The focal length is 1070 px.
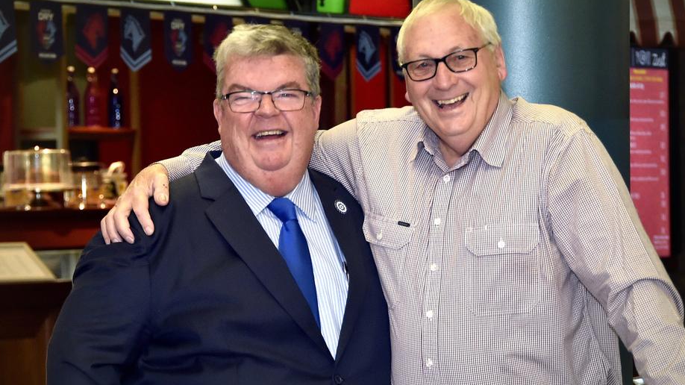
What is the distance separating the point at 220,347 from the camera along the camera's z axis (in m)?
2.07

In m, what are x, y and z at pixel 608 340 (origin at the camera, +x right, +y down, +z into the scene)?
(0.55, 0.31, 2.24)

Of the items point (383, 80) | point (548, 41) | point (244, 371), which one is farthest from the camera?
point (383, 80)

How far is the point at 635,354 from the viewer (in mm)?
1998

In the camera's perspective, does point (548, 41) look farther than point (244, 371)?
Yes

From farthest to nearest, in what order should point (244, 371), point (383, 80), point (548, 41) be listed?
point (383, 80)
point (548, 41)
point (244, 371)

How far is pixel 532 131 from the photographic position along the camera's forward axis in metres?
2.20

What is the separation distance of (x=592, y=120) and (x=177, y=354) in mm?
1224

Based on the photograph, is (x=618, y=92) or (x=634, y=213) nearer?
(x=634, y=213)

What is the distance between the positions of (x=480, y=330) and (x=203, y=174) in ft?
2.19

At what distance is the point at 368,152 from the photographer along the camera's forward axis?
2.43 metres

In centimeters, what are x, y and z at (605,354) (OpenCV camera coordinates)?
(55, 34, 224)

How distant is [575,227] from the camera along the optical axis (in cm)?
208

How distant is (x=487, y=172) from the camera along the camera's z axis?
7.26 feet

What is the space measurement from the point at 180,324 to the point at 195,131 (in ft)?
25.6

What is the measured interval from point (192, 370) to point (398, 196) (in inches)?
22.7

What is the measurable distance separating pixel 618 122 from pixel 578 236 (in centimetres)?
75

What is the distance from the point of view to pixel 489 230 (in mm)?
2139

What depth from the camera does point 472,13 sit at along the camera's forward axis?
87.8 inches

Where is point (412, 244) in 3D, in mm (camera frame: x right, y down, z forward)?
(144, 107, 2212)

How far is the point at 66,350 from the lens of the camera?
2.07m

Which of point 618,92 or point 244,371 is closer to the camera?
point 244,371

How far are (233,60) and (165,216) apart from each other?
0.35 meters
